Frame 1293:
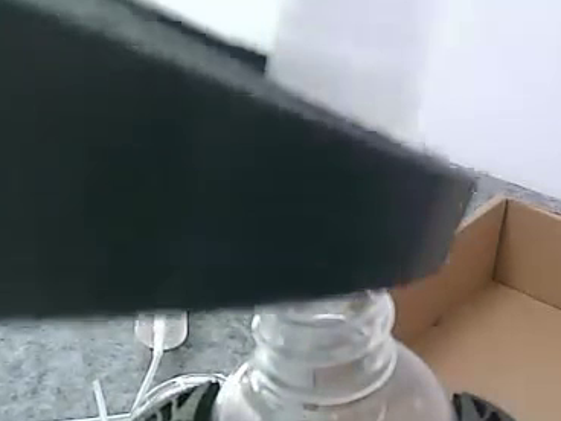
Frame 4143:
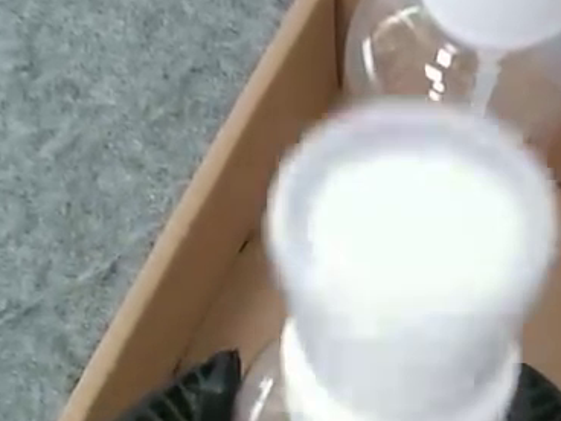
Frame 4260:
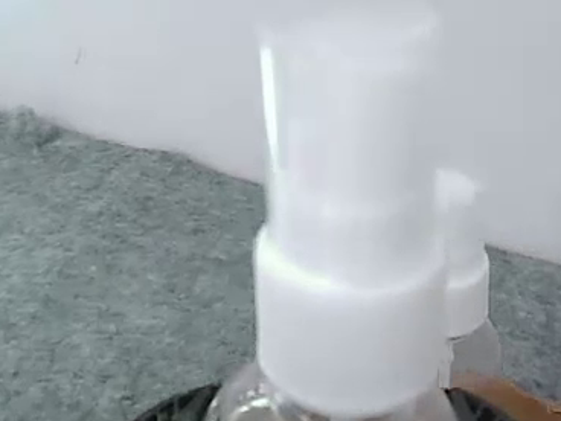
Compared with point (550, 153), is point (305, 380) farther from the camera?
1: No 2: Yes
1: No

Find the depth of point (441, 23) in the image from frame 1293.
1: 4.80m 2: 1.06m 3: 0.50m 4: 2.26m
3: 0.50m

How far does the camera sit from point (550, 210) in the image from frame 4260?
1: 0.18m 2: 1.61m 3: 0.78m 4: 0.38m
4: 0.38m

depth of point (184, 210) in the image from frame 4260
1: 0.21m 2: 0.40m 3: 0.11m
2: 0.40m

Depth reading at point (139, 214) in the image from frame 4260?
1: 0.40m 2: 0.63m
1: 0.40m

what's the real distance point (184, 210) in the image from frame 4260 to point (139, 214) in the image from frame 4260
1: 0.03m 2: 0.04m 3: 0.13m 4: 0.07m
1: 0.03m

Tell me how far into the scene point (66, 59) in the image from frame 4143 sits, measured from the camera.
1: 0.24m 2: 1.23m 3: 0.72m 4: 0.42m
1: 0.24m

